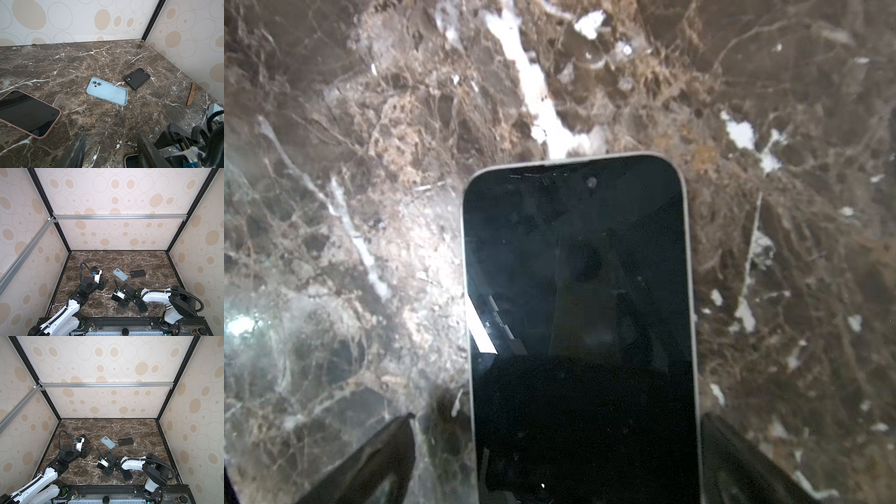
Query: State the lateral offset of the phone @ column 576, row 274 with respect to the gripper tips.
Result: right 9 mm
